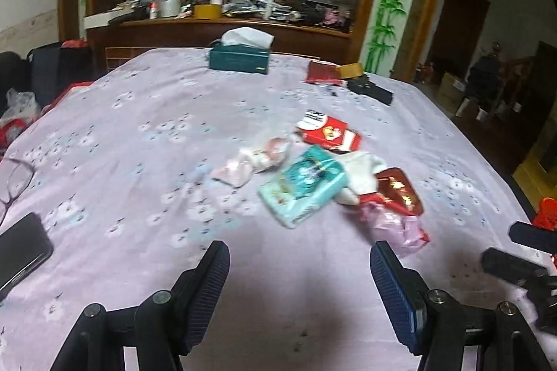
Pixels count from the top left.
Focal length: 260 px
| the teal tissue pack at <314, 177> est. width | 5.2cm |
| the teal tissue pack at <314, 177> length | 8.0cm |
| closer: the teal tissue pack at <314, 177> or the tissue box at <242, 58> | the teal tissue pack |
